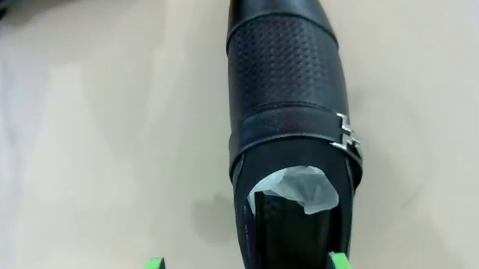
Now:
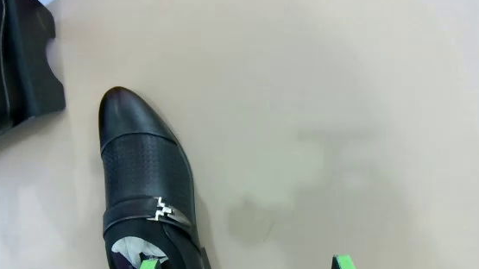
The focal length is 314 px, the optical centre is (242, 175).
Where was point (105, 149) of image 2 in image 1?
[240, 29]
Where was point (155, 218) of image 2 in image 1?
[343, 146]
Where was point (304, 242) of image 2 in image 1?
[442, 218]
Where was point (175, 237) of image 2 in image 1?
[351, 180]
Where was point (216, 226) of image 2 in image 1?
hidden
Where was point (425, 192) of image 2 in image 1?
out of view
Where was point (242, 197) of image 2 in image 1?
[398, 147]
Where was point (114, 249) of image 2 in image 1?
[260, 182]
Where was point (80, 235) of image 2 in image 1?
[142, 146]
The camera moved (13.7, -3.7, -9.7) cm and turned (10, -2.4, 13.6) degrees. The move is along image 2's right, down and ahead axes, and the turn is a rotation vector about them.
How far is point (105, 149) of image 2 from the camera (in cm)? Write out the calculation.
Same point in image 1: (240, 29)
Lens distortion: too large to triangulate
Depth by eye: about 31.5 cm
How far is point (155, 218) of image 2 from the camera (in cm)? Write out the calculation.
Same point in image 1: (343, 146)
Lens distortion: small
With the camera's turn undone = (343, 146) rotated by (-10, 2.4, -13.6) degrees = (354, 176)
Parallax in x = 354 - 155 = 199 px
Pixels from centre = 354 - 242 = 112 px
Depth = (focal length * move right - pixels from centre * move ahead) / parallax = (314 * 13.7 - 112 * (-9.7)) / 199 = (4301.8 - (-1086.4)) / 199 = 5388.2 / 199 = 27.1 cm
